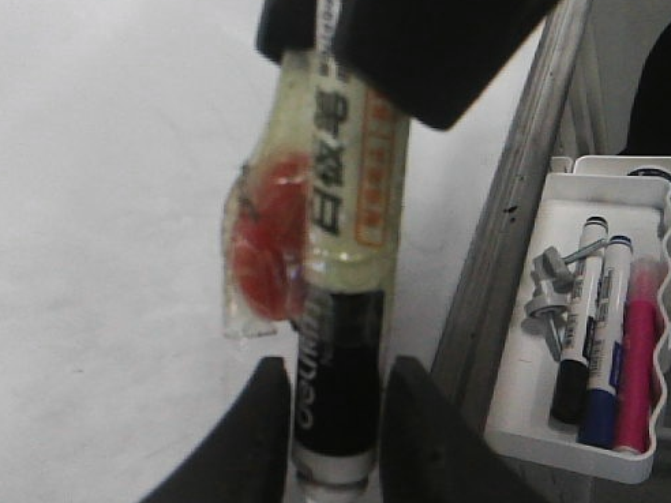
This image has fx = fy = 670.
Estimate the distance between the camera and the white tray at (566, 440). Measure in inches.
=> roughly 14.3 inches
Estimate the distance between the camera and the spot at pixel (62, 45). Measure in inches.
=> roughly 8.0 inches
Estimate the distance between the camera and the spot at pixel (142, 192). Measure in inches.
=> roughly 7.7 inches
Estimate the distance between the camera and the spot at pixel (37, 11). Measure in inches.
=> roughly 8.1 inches
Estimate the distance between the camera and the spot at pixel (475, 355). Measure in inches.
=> roughly 8.7 inches
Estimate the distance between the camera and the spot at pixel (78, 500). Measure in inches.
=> roughly 6.2 inches
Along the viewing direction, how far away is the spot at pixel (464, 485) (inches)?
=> roughly 3.0 inches
